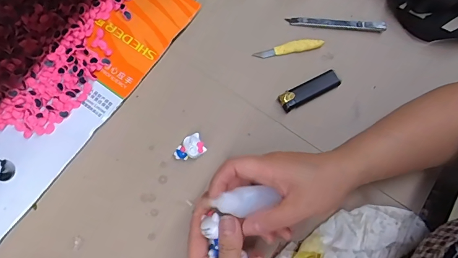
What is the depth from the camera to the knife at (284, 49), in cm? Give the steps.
Edges: (253, 54), (324, 41)
Physical size across the line of sight ≈ 9.4 cm
Size in pixels = √((324 − 253)² + (54 − 41)²) = 72 px
Focal length ≈ 360 px
Depth = focal length × physical size / size in pixels = 360 × 9.4 / 72 = 47.0 cm
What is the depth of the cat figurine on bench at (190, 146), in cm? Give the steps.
Edges: (174, 157), (203, 141)
Physical size across the line of sight ≈ 3.8 cm
Size in pixels = √((203 − 174)² + (157 − 141)²) = 33 px
Depth = focal length × physical size / size in pixels = 360 × 3.8 / 33 = 41.5 cm
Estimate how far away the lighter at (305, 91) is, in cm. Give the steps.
Edges: (281, 105), (337, 75)
Physical size across the line of sight ≈ 7.8 cm
Size in pixels = √((337 − 281)² + (105 − 75)²) = 64 px
Depth = focal length × physical size / size in pixels = 360 × 7.8 / 64 = 43.9 cm
